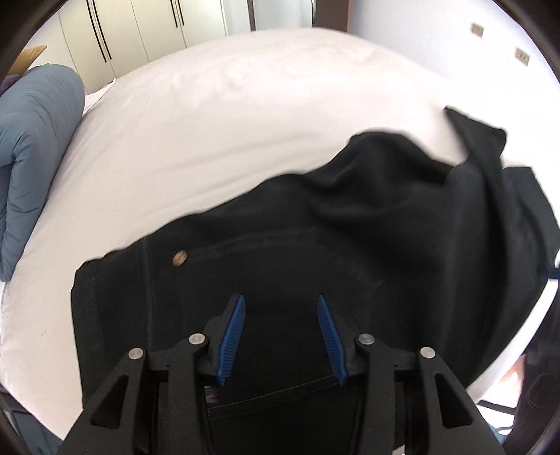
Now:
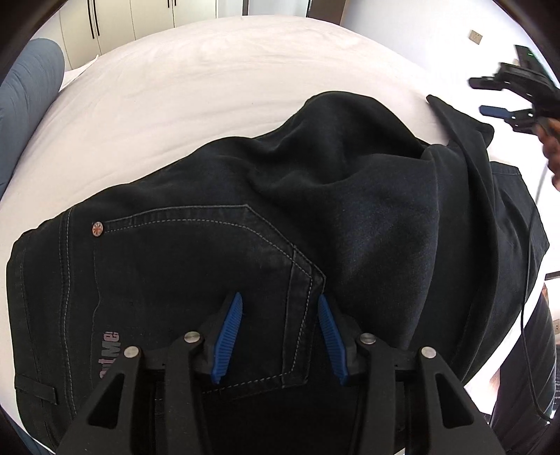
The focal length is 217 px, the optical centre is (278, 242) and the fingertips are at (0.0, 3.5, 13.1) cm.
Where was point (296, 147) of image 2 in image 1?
[350, 180]
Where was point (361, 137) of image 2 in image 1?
[397, 167]
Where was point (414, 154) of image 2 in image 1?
[440, 178]
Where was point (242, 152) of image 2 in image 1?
[304, 186]
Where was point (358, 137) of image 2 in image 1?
[395, 167]
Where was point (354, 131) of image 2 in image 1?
[392, 163]
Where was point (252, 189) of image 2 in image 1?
[315, 217]
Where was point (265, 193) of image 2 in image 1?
[326, 219]
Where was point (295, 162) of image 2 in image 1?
[349, 192]
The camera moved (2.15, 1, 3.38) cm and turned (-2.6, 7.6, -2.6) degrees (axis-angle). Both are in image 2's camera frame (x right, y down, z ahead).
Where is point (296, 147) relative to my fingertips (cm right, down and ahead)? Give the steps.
In image 1: (350, 180)
Lens distortion: too large to triangulate
Depth ~ 14.6 cm
Right of the camera ~ 1.3 cm
Down from the camera ~ -6.8 cm
From the fingertips = (right, down, depth) - fingertips = (1.3, -6.8, 14.6) - (0.0, 3.5, 13.1) = (1.3, -10.3, 1.5) cm
If I closed now, would that point be between the fingertips? no
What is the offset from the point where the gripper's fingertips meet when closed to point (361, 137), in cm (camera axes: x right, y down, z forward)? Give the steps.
In image 1: (397, 167)
Lens distortion: too large to triangulate
Depth ~ 14.6 cm
Right of the camera ~ 6.4 cm
Down from the camera ~ -8.2 cm
From the fingertips = (right, down, depth) - fingertips = (6.4, -8.2, 14.6) - (0.0, 3.5, 13.1) = (6.4, -11.7, 1.5) cm
If I closed now, would that point be between the fingertips? no
